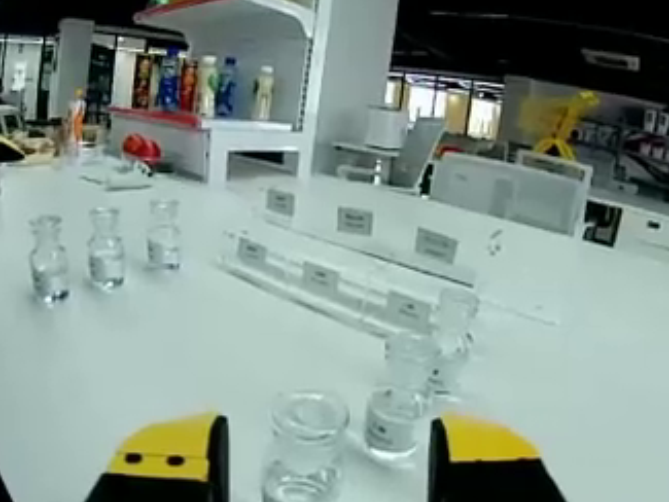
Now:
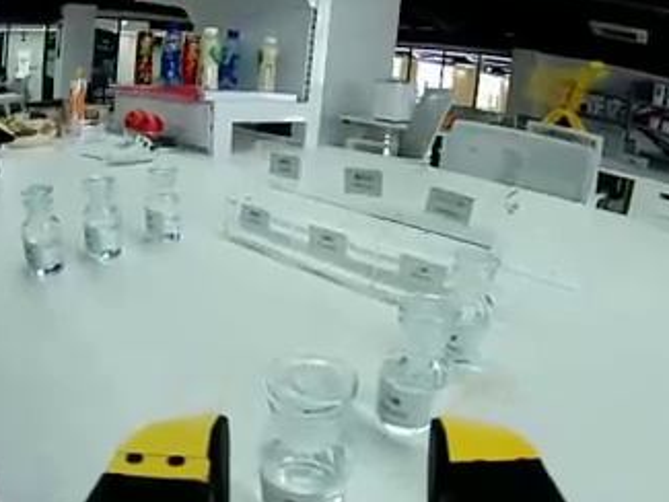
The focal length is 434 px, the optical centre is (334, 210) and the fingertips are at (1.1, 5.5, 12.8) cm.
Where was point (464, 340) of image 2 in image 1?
[445, 373]
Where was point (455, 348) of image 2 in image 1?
[436, 381]
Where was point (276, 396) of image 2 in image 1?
[280, 425]
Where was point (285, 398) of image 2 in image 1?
[286, 427]
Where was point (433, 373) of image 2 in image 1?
[415, 404]
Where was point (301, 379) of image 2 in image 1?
[301, 412]
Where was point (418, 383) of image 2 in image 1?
[402, 413]
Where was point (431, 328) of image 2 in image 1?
[413, 366]
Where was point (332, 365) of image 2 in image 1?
[327, 399]
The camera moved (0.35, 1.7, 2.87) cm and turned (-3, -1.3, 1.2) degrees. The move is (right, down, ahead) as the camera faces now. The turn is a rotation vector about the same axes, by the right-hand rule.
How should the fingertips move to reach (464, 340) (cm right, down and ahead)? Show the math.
In image 1: (445, 373)
Lens distortion: too large to triangulate
Depth by eye ≈ 31.7 cm
Right of the camera ≈ 10.1 cm
Down from the camera ≈ 10.1 cm
Offset = (right, down, depth) - fingertips = (10.1, 10.1, 31.7) - (1.1, 5.5, 12.8) = (9.0, 4.6, 18.9) cm
Would the fingertips close on that exact spot? no
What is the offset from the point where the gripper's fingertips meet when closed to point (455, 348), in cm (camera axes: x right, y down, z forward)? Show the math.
In image 1: (436, 381)
Lens distortion: too large to triangulate
Depth by eye ≈ 32.0 cm
Right of the camera ≈ 9.6 cm
Down from the camera ≈ 10.9 cm
Offset = (right, down, depth) - fingertips = (9.6, 10.9, 32.0) - (1.1, 5.5, 12.8) = (8.5, 5.4, 19.2) cm
Would the fingertips close on that exact spot? no
